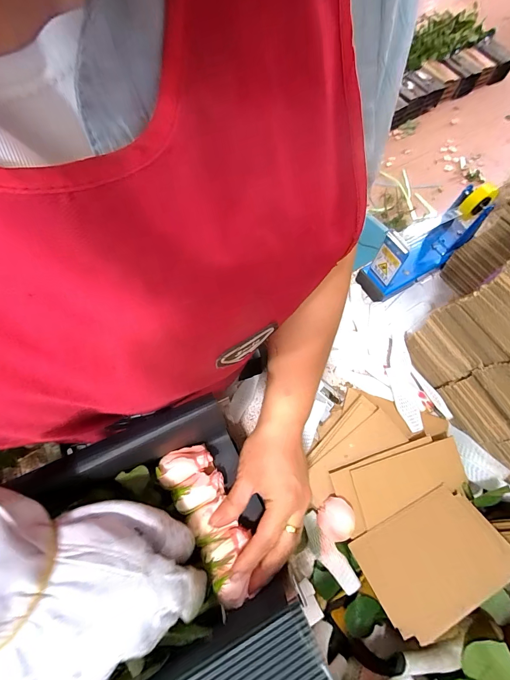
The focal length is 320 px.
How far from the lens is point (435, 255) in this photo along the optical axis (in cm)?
53.4

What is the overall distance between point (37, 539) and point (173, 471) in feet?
0.408

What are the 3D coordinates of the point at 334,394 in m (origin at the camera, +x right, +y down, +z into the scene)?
(0.110, 0.077, 0.436)

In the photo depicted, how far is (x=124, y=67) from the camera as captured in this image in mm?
117

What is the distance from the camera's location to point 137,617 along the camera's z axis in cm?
19.0

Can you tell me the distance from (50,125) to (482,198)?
52.3cm

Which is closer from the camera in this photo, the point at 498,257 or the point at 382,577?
the point at 382,577

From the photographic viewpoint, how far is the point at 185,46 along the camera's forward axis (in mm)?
118

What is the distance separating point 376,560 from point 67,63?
1.522 ft

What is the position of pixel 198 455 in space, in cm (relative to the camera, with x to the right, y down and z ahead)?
(-5.5, 11.4, 30.9)

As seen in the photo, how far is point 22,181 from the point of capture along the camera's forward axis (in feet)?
0.312

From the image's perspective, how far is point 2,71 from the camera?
11.1cm

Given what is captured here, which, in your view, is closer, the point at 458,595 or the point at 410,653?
the point at 410,653

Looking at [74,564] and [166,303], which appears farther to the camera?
[74,564]

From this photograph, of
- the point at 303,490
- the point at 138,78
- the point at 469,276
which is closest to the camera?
the point at 138,78

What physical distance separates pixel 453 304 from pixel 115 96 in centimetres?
37.0

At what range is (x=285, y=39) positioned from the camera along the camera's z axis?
5.10 inches

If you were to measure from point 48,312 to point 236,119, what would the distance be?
0.109 meters

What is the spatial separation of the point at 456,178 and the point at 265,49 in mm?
2576

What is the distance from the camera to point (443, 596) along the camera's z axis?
12.90 inches

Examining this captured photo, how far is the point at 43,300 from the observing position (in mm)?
123

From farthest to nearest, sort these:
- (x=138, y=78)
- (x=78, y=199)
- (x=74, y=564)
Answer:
(x=74, y=564) > (x=138, y=78) > (x=78, y=199)

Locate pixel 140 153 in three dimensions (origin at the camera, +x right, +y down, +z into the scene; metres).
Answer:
(-0.038, -0.061, 0.105)
